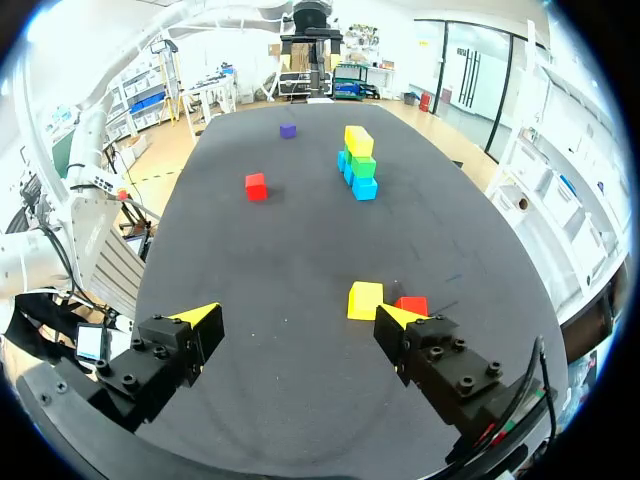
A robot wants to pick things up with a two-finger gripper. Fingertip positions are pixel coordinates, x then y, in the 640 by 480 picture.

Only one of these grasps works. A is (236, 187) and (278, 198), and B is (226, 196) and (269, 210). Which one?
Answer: A

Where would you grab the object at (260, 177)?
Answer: [[242, 193], [271, 188]]

